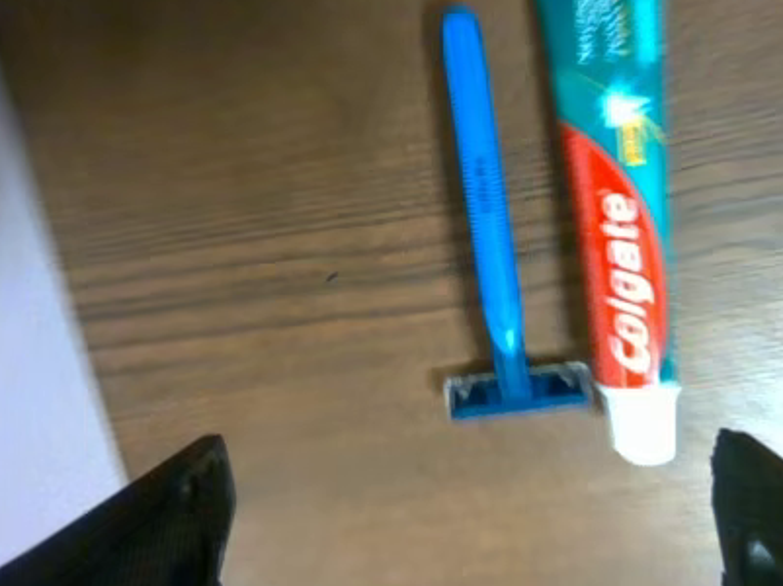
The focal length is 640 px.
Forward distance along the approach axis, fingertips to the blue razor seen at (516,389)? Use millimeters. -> It's 80 millimeters.
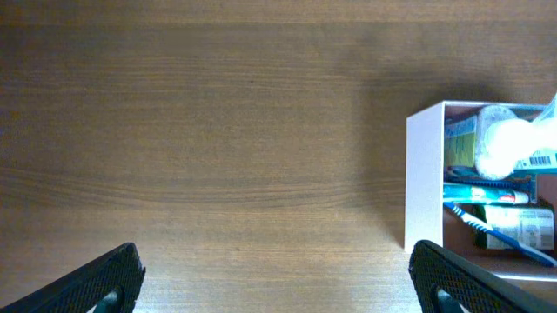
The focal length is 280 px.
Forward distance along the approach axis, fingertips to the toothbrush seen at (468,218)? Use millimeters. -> It's 227 millimeters.
